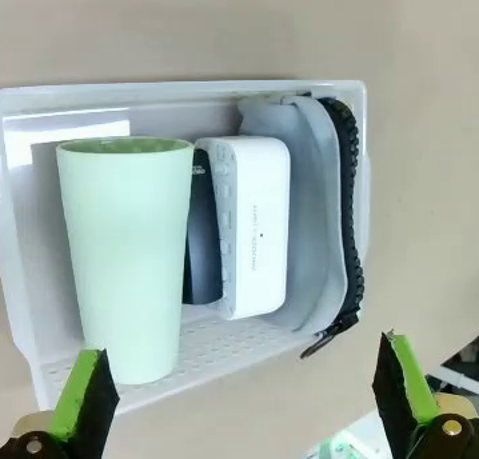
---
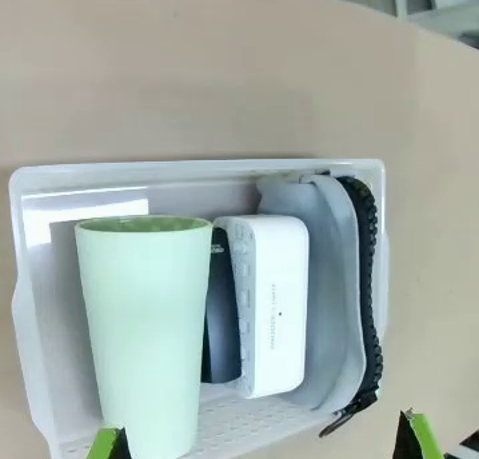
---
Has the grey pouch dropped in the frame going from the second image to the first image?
no
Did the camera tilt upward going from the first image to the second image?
yes
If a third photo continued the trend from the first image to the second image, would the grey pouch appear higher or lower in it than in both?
lower
